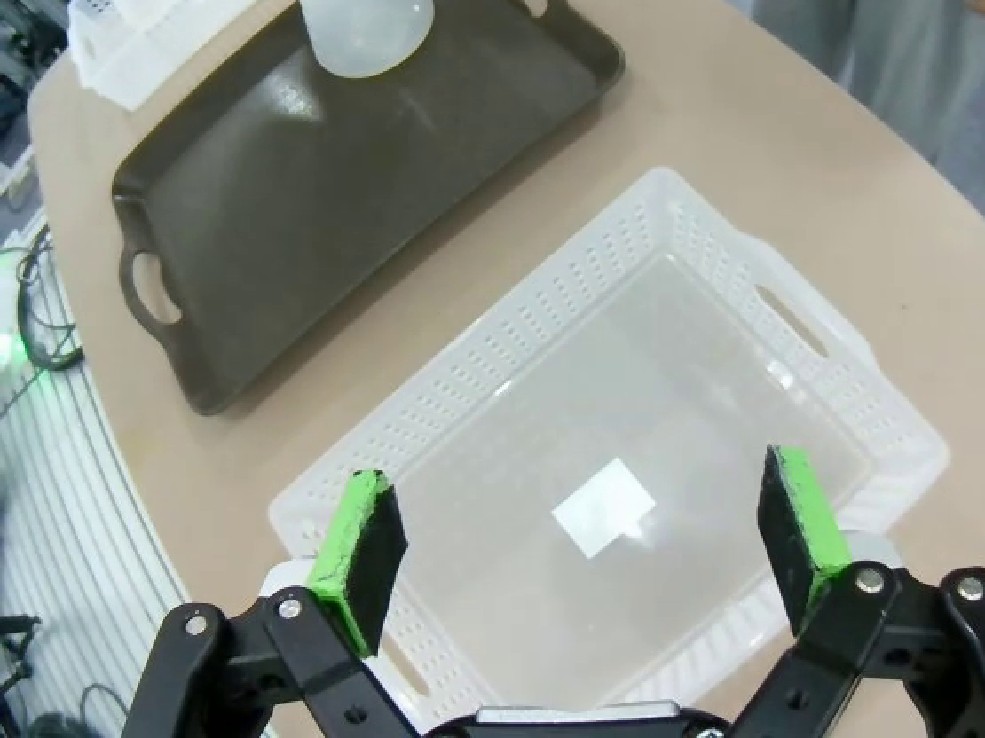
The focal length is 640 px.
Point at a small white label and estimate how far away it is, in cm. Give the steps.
Pixel: (606, 511)
Endpoints: (572, 539), (639, 483)
Apparent size = √((639 − 572)² + (539 − 483)²) = 87 px
Actual size ≈ 5.1 cm
Depth = focal length × actual size ÷ apparent size = 640 × 5.1 ÷ 87 = 37.5 cm
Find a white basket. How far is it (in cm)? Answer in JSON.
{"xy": [661, 266], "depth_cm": 39.7}
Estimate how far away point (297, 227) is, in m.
0.448
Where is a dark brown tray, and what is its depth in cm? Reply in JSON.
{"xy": [290, 178], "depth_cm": 46.3}
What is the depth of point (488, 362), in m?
0.361
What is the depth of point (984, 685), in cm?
6.5
